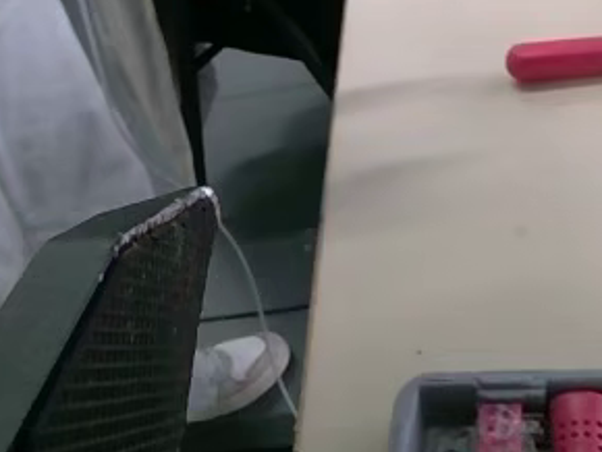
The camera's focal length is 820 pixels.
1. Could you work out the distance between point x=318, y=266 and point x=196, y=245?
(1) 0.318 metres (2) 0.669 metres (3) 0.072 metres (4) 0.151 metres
1
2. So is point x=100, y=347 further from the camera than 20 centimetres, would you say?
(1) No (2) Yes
1
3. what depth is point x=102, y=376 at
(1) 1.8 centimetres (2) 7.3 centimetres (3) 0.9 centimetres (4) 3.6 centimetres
2
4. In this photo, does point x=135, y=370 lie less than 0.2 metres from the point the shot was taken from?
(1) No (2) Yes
2
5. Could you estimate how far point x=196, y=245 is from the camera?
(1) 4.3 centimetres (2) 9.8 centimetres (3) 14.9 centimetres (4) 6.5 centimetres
2
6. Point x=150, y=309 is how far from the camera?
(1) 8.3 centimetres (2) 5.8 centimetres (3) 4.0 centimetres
1
